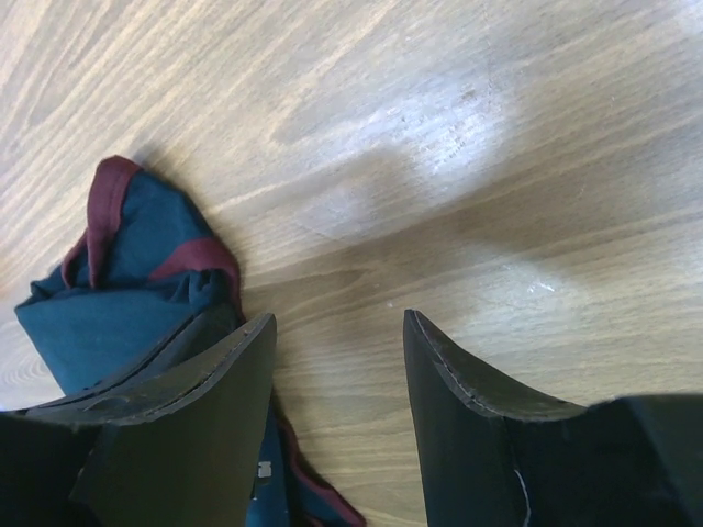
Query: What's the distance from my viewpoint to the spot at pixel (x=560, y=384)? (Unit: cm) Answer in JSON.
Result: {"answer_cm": 17.8}
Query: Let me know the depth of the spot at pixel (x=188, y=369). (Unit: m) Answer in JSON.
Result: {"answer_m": 0.094}
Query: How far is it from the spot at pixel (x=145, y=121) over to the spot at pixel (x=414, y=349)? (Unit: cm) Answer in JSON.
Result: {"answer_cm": 20.2}
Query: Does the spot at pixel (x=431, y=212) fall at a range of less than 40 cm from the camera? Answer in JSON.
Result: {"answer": true}
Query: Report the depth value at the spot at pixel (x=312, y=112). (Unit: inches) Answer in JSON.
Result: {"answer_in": 7.3}
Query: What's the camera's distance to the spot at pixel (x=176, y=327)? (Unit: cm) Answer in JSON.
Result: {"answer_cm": 22.9}
